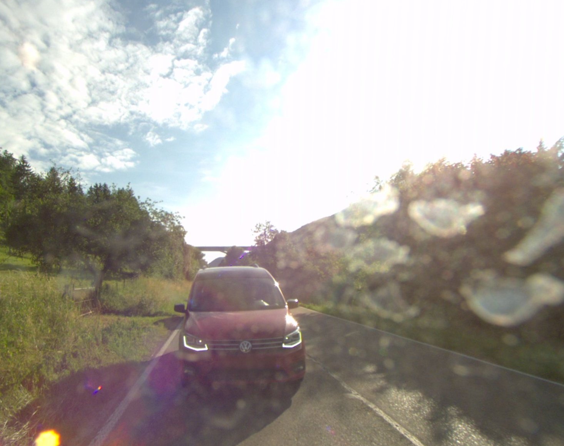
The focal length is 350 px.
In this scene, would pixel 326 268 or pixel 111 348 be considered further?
pixel 326 268

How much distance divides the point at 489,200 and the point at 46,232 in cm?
1973

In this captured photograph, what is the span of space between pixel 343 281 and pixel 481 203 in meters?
11.0

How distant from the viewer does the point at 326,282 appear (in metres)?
24.3

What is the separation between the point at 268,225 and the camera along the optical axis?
6853cm

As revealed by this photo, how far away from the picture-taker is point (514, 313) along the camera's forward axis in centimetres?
1263

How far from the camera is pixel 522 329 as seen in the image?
40.6 ft

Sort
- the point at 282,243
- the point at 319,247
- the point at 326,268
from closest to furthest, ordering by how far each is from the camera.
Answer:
the point at 326,268, the point at 319,247, the point at 282,243

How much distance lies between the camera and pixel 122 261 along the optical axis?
17.3 m

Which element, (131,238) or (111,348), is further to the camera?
(131,238)

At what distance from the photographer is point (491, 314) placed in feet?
44.0

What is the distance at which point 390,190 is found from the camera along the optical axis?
2194 centimetres

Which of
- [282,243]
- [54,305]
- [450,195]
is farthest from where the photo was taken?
[282,243]

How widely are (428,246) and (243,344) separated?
42.1 ft

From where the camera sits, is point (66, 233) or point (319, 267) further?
point (319, 267)

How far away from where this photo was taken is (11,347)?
560 centimetres

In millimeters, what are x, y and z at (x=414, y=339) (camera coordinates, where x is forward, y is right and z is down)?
(9358, 3229, 2981)

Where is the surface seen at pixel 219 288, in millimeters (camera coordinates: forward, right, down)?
(5718, -1083, 1080)

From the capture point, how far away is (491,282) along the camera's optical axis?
13316mm

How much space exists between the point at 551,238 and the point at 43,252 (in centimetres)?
1970

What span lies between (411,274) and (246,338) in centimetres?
1225

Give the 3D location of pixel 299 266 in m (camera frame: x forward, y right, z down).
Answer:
(32.79, 1.30, 4.10)

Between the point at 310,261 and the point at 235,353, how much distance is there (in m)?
26.6
